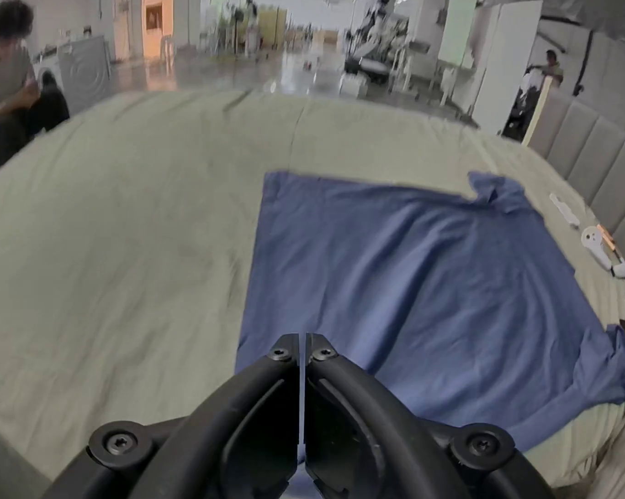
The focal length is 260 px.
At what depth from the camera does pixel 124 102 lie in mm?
583

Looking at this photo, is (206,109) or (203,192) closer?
(203,192)

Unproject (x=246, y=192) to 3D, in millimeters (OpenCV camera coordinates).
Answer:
(-97, -83, 363)

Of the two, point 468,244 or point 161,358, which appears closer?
point 161,358

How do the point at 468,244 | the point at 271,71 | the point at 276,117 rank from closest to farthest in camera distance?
1. the point at 468,244
2. the point at 276,117
3. the point at 271,71

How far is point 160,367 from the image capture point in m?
0.202

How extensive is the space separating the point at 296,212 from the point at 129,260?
8.86 inches

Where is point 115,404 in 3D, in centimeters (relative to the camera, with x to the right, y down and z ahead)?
(-17.8, 15.1, 16.8)

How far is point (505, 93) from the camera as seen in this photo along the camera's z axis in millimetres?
1992

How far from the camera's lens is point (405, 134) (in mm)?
585

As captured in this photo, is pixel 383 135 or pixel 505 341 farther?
pixel 383 135

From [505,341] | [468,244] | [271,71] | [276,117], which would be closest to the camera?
[505,341]

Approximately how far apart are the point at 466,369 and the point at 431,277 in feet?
0.397

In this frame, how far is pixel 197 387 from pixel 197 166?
338mm

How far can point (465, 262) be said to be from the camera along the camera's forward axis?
1.082 ft

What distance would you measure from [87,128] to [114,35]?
6876mm

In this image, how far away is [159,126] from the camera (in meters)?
0.480

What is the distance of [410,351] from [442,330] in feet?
0.168

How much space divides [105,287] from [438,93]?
13.932 ft

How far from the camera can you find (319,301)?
0.269 meters

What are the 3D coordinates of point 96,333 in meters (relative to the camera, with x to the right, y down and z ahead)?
(-0.224, 0.095, 0.203)

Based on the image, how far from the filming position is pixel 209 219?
321 millimetres

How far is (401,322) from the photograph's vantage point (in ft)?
0.867
